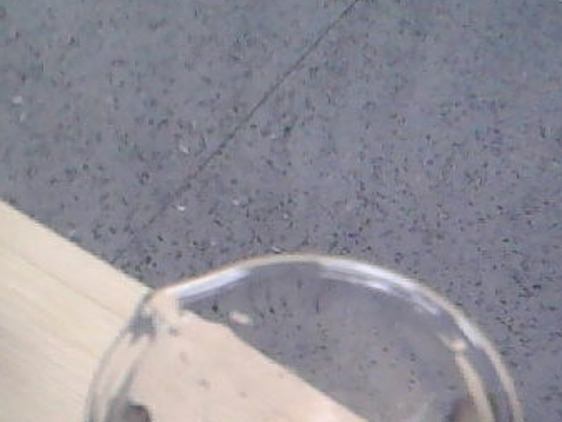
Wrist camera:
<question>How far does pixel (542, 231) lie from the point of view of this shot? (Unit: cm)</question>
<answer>40 centimetres</answer>
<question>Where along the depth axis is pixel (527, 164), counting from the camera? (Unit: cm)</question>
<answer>42 centimetres</answer>
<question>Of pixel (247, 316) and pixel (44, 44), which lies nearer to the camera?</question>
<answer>pixel (247, 316)</answer>
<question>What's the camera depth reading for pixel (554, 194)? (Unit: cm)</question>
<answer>41 centimetres</answer>
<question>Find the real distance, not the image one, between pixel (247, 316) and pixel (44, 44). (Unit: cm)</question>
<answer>36 centimetres</answer>
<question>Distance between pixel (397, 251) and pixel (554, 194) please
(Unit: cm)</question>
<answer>10 centimetres</answer>
